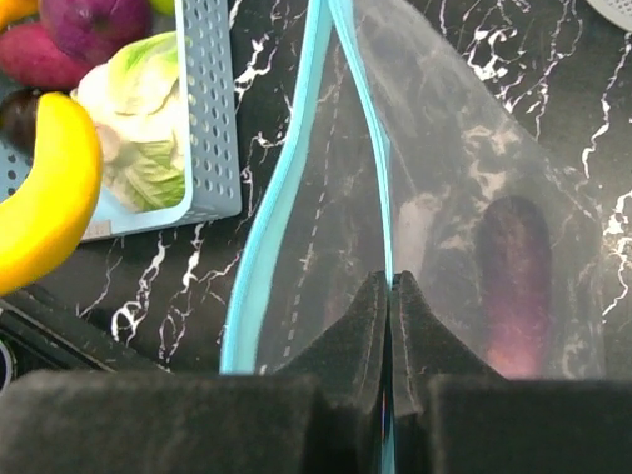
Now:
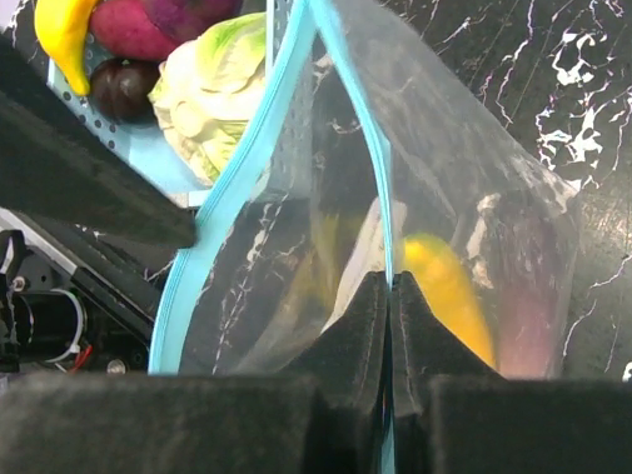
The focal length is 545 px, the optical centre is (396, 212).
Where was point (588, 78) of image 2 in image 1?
[503, 72]
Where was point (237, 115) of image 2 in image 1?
[155, 136]
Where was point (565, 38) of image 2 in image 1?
[477, 35]
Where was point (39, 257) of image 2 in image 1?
out of view
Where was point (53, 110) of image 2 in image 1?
moved
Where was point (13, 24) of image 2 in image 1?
out of view
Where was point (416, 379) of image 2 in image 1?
on the gripper
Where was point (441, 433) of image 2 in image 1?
on the gripper
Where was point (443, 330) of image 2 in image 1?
on the gripper
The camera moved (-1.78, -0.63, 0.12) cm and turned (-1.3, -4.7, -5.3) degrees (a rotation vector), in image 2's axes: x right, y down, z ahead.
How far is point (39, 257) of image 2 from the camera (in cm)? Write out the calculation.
Same point in image 1: out of view, so can't triangulate
Depth ≈ 52.8 cm
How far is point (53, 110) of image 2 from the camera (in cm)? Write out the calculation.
Same point in image 1: it moved, so can't triangulate
Depth ≈ 14.0 cm
